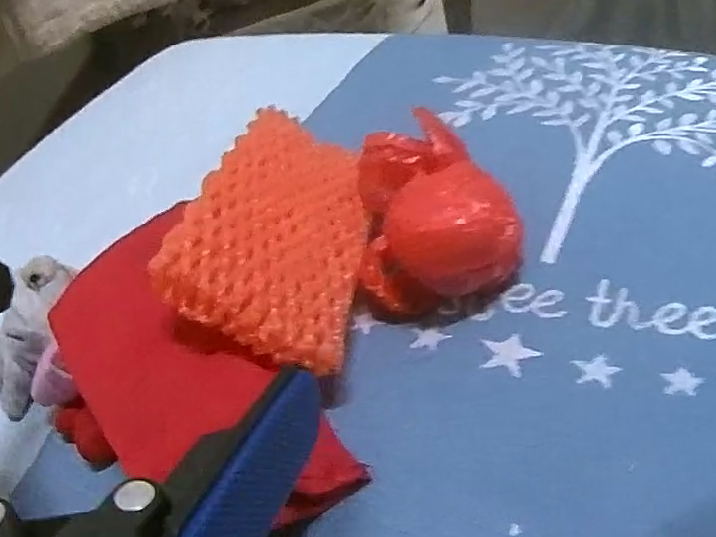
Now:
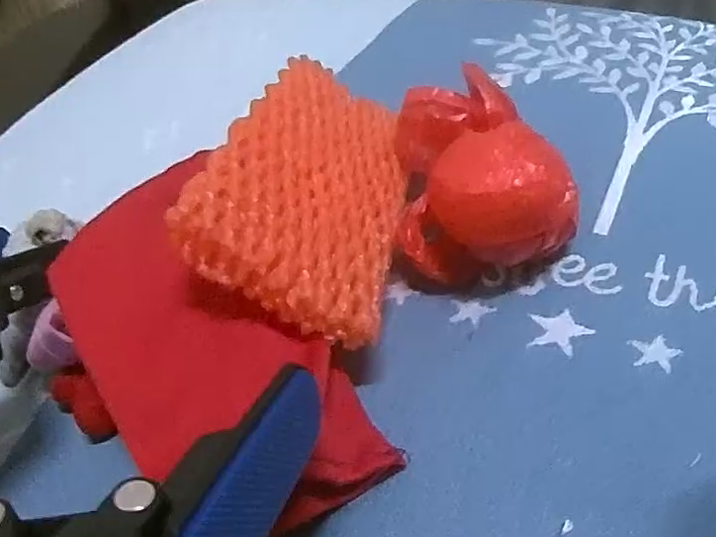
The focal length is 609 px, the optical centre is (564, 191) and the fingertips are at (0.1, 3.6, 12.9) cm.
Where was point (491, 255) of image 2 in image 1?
[443, 287]
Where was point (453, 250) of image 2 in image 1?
[409, 283]
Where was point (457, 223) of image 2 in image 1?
[411, 259]
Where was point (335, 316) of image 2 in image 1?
[302, 348]
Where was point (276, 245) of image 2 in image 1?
[247, 286]
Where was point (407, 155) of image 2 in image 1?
[369, 196]
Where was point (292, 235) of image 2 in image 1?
[261, 277]
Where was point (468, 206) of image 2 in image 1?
[419, 243]
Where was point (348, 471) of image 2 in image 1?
[321, 483]
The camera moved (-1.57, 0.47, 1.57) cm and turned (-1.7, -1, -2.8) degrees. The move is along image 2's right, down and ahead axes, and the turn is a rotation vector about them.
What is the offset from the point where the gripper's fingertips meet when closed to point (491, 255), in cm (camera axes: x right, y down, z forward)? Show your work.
Match in image 1: (443, 287)
Lens distortion: small
Corrected for the turn = (443, 287) rotated by (1.7, 1, 2.8) degrees = (450, 263)
Parallax in x = 450 - 491 = -41 px
Pixels from centre = 450 - 564 = -114 px
Depth = (focal length · move right - pixels from centre · move ahead) / parallax = (609 · (-1.57) - (-114) · 1.57) / (-41) = (-956.13 - (-178.98)) / (-41) = -777.15 / (-41) = 19.0 cm
Right of the camera = (x - centre x) · depth / focal length = (491 - 564) · 19.0 / 609 = -2.3 cm
Down from the camera = (y - centre y) · depth / focal length = (255 - 191) · 19.0 / 609 = 2.0 cm
From the fingertips = (right, down, depth) - fingertips = (-2.3, 2.0, 19.0) - (0.1, 3.6, 12.9) = (-2.4, -1.6, 6.1) cm
Between the fingers? no
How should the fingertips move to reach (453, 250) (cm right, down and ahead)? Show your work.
Match in image 1: (409, 283)
Lens distortion: too large to triangulate
Depth ≈ 19.1 cm
Right of the camera = (x - centre x) · depth / focal length = (453 - 564) · 19.1 / 609 = -3.5 cm
Down from the camera = (y - centre y) · depth / focal length = (250 - 191) · 19.1 / 609 = 1.9 cm
From the fingertips = (right, down, depth) - fingertips = (-3.5, 1.9, 19.1) - (0.1, 3.6, 12.9) = (-3.6, -1.7, 6.2) cm
Between the fingers? no
